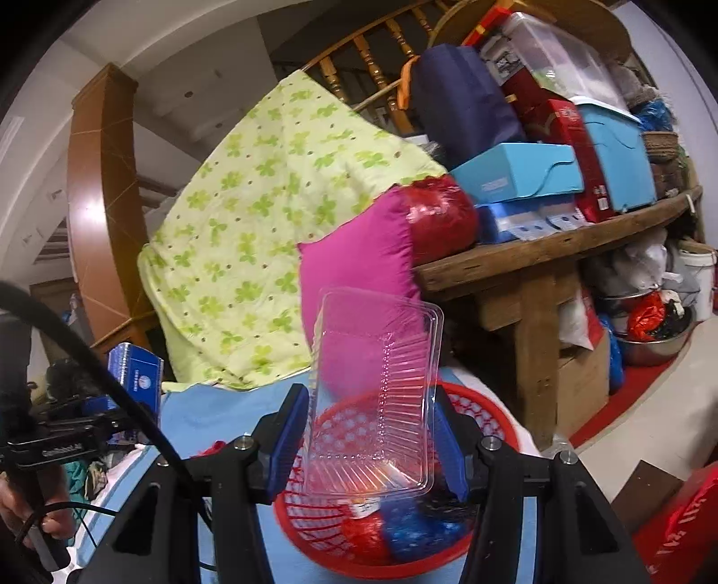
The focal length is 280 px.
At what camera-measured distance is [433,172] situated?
22.89 inches

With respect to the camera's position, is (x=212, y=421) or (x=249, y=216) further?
(x=249, y=216)

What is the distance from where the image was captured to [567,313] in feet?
1.744

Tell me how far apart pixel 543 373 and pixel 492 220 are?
341 millimetres

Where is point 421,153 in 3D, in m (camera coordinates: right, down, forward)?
(0.144, -0.413, 0.600)

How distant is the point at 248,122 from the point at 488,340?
145.7cm

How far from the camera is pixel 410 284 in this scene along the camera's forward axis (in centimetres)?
37.9

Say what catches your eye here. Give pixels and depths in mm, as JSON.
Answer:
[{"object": "red basket", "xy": [494, 427], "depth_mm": 237}, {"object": "ribbed tray", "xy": [373, 395], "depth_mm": 136}]

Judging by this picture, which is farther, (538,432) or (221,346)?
(221,346)

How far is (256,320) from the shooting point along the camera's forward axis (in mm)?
1120

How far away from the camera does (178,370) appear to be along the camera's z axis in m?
1.150

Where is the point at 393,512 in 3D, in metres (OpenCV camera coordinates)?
(0.028, 0.189, 0.218)

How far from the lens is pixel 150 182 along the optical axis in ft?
8.188

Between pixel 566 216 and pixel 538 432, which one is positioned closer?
pixel 566 216

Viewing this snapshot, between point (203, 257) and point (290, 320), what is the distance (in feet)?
1.774

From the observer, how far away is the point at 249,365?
3.333ft

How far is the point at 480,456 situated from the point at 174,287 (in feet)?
4.618

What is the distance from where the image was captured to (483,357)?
2.791 feet
